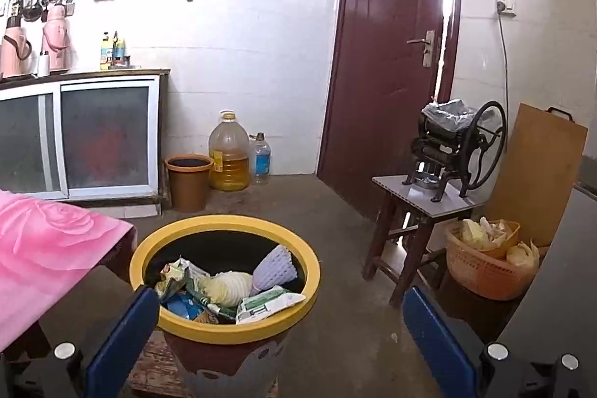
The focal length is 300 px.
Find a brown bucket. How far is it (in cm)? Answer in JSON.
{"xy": [188, 170], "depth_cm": 147.1}
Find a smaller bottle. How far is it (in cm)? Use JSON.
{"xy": [262, 150], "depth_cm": 203.0}
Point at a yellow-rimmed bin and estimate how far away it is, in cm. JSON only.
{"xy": [229, 366], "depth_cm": 35.6}
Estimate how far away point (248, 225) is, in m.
0.53
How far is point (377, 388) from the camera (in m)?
0.73
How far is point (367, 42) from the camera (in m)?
1.62
